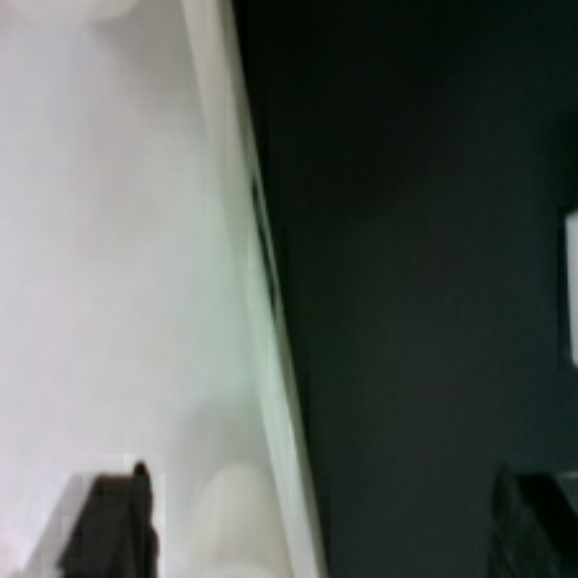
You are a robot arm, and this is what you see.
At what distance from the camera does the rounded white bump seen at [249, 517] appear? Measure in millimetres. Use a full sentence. The rounded white bump seen at [249, 517] is at a depth of 128 millimetres.
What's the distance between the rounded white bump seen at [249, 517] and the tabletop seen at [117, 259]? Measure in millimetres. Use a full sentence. Measured in 3D, the distance from the rounded white bump seen at [249, 517] to the tabletop seen at [117, 259] is 60 millimetres.
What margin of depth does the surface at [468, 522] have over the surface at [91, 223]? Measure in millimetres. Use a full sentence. How much farther the surface at [468, 522] is than the surface at [91, 223] from the camera: 35 millimetres.
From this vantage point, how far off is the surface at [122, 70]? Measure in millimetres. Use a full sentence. The camera sees the surface at [122, 70] at a depth of 108 millimetres.
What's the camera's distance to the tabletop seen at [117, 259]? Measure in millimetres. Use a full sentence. The distance between the lens and the tabletop seen at [117, 259] is 121 millimetres.
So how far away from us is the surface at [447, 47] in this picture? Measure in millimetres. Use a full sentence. The camera's distance to the surface at [447, 47] comes out to 116 millimetres.
